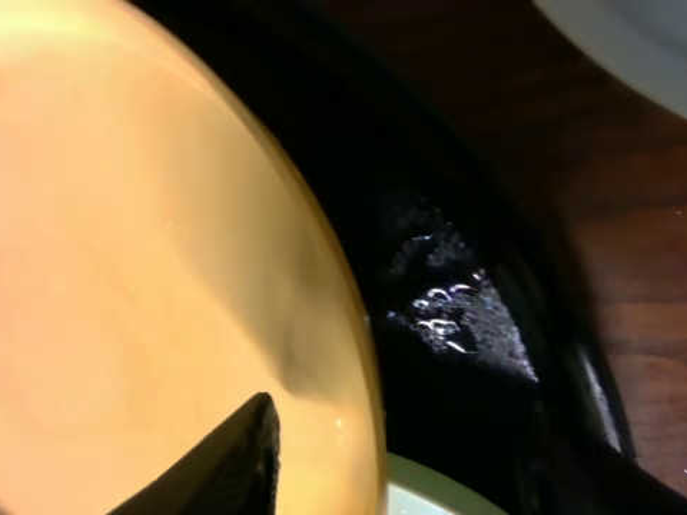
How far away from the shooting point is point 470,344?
11.9cm

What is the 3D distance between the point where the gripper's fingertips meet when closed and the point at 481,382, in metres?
0.040

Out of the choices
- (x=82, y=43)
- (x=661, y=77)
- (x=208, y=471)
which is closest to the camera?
(x=208, y=471)

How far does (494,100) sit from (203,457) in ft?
0.303

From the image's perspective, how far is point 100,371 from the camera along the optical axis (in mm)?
151

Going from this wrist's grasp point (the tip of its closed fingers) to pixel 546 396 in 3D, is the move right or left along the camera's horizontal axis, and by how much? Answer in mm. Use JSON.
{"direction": "right", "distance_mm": 45}

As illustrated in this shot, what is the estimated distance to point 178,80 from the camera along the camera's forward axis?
11.4 cm

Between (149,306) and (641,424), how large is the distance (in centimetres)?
14.2

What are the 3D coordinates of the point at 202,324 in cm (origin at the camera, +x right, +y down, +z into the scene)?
(-3.9, 1.8, 13.2)

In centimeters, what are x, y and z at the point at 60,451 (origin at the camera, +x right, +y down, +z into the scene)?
(-9.5, 6.5, 16.4)

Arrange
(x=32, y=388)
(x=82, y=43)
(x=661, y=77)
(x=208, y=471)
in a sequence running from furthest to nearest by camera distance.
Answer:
(x=32, y=388)
(x=82, y=43)
(x=661, y=77)
(x=208, y=471)

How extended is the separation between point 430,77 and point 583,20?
34 mm

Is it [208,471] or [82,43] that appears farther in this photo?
[82,43]

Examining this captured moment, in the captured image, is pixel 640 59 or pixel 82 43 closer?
pixel 640 59

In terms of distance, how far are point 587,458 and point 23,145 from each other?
15.4 cm

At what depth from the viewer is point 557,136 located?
0.103 metres

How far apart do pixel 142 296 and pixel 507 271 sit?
0.332 feet

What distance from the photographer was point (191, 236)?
0.125 meters

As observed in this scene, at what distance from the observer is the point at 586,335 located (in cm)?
11.4

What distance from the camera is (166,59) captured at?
0.113 m

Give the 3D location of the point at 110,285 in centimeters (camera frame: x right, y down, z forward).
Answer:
(-6.7, 0.8, 14.0)

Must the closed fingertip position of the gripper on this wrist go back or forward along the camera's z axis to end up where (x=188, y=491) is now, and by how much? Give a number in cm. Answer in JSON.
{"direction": "back", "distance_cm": 3.0}

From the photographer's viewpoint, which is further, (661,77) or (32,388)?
(32,388)

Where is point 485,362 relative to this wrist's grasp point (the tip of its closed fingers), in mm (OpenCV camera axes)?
(30, -7, 25)

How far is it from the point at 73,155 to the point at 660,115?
146 millimetres

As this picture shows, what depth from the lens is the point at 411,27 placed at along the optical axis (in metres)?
0.104

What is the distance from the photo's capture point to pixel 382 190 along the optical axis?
0.114 metres
